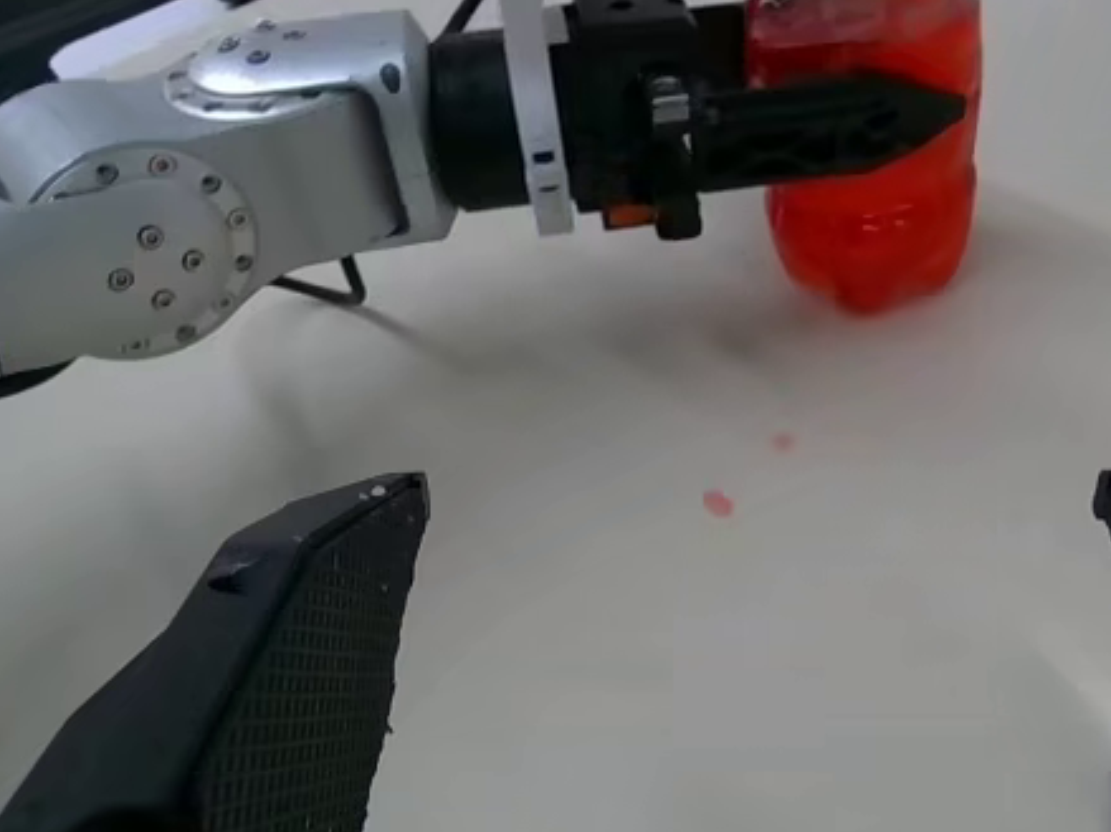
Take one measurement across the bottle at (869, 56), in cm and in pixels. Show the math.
Actual size ≈ 6.3 cm
Endpoints: (747, 56), (980, 56)
Apparent size = 980 - 747 = 233 px
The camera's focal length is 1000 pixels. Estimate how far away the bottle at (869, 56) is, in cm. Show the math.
Distance from the camera = focal length * actual size / apparent size = 1000 * 6.3 / 233 = 27.0 cm
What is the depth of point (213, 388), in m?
0.362
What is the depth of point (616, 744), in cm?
23.2
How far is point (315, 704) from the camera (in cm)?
7.3
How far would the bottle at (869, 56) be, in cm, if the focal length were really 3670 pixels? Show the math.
Distance from the camera = focal length * actual size / apparent size = 3670 * 6.3 / 233 = 99.2 cm
